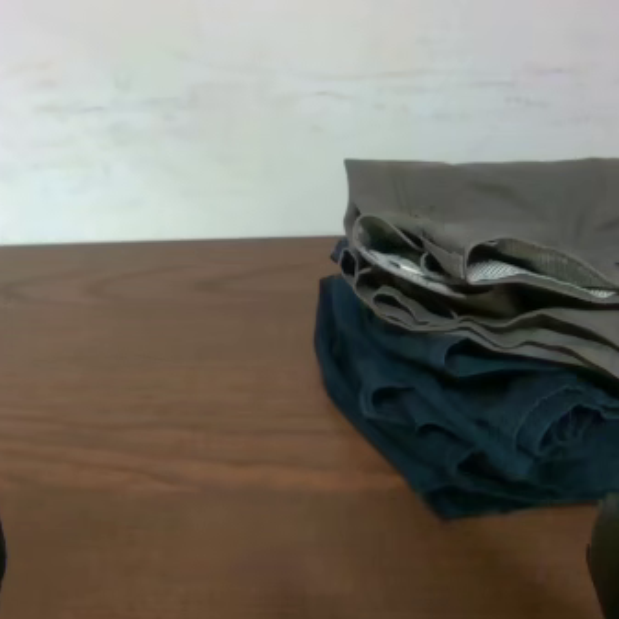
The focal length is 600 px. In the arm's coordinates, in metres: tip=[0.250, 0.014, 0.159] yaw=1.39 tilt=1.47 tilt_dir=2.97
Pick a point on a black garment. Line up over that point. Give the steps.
Black garment: at (507, 434)
Spot straight below the gripper: below the image
Error right in the image ≈ 0.103 m
Error up in the image ≈ 0.186 m
Image right, in the arm's axes = (cos(yaw), sin(yaw)) = (cos(1.39), sin(1.39)) = (0.180, 0.984)
Image up, in the arm's axes = (-sin(yaw), cos(yaw)) = (-0.984, 0.180)
Move = error right × image right + error up × image up = 0.103 × (0.180, 0.984) + 0.186 × (-0.984, 0.180) = (-0.164, 0.135) m
Target = tip + move = (0.250, 0.014) + (-0.164, 0.135) = (0.086, 0.149) m
Length of the move = √((-0.164)² + 0.135²) = 0.212 m
Lined up already (within 0.02 m)? 0.212 ≥ 0.02, so no
